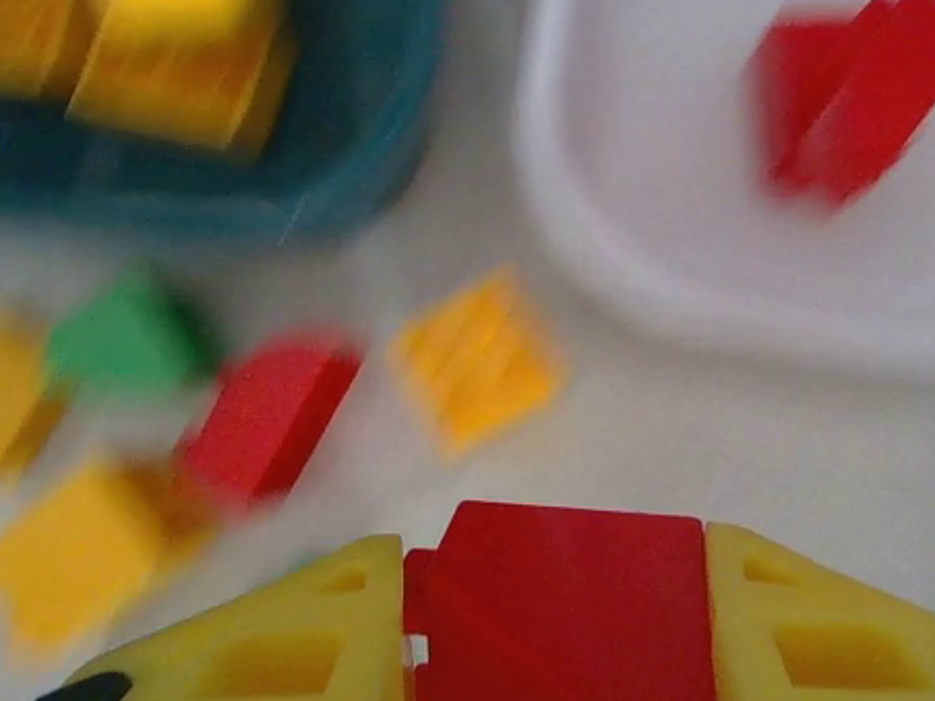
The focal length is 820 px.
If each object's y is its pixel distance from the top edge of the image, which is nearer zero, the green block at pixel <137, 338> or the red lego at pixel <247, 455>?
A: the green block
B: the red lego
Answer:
A
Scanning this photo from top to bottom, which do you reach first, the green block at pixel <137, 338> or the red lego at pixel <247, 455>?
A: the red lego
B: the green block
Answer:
B
